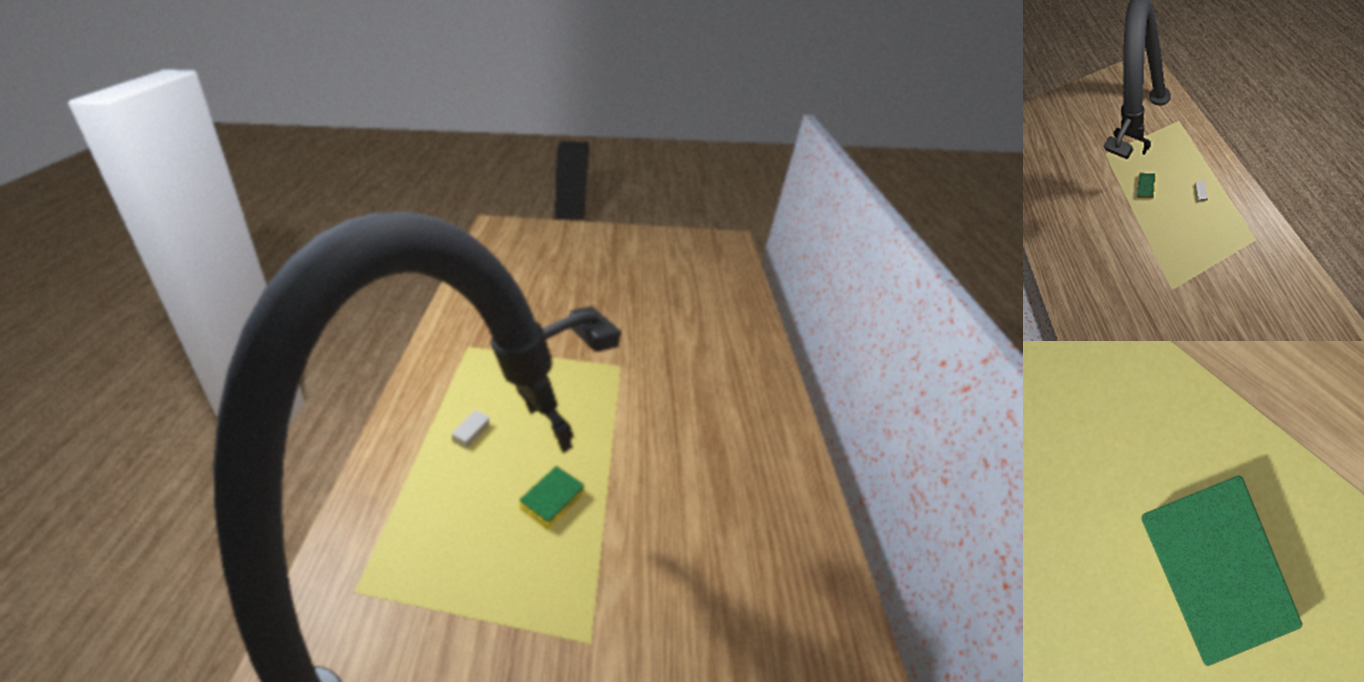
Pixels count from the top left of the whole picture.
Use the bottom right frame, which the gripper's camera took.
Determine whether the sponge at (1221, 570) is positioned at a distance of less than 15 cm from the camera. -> No
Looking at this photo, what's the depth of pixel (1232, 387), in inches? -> 12.5 in
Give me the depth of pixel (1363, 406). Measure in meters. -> 0.310 m
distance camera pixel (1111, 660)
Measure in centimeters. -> 32.8 cm
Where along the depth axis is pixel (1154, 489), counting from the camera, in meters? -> 0.323 m
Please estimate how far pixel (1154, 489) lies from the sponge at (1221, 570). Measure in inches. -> 2.5 in
